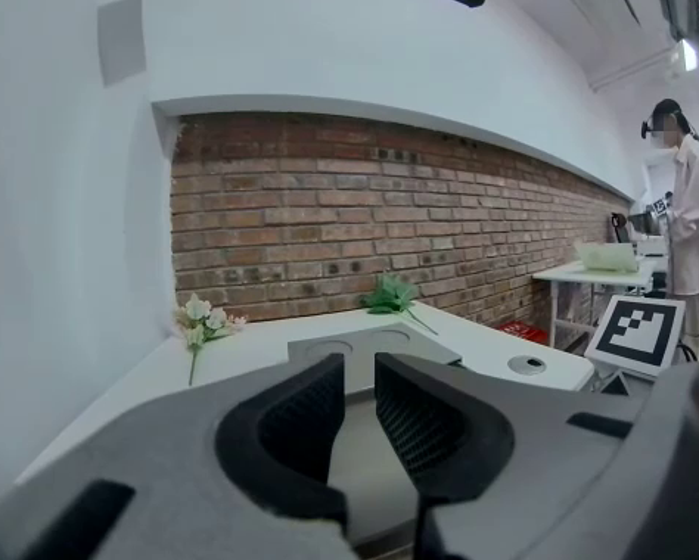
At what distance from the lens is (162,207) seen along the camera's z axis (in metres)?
0.539

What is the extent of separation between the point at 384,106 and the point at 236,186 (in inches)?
21.38

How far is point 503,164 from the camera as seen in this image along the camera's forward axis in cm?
92.7

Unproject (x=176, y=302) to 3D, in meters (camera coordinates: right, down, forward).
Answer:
(-0.536, 0.086, 0.602)

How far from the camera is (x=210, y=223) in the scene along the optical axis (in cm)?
61.1

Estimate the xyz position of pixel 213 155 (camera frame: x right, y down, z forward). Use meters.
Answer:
(-0.447, -0.386, 0.584)

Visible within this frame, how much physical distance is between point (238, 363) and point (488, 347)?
1.662ft

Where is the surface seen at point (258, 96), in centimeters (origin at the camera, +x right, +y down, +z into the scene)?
(-26.6, -50.9, 47.7)

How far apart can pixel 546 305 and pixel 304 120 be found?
5.467ft

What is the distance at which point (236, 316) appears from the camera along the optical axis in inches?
26.10

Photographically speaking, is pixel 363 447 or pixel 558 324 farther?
pixel 558 324

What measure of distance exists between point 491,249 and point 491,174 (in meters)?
0.385

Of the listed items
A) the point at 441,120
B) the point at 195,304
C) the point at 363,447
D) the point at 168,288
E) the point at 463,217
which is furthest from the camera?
the point at 463,217

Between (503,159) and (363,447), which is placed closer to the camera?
(363,447)

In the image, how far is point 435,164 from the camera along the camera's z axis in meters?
0.809

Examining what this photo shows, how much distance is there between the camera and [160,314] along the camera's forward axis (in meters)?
0.523

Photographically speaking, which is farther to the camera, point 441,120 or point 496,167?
point 496,167

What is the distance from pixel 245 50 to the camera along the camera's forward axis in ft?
1.381

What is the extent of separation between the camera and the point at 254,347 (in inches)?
19.81

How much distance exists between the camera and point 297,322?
26.72 inches

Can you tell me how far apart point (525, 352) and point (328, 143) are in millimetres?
815

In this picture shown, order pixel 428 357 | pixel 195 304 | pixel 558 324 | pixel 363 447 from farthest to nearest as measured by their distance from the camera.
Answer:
pixel 558 324
pixel 195 304
pixel 428 357
pixel 363 447

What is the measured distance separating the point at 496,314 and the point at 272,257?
104.5 centimetres
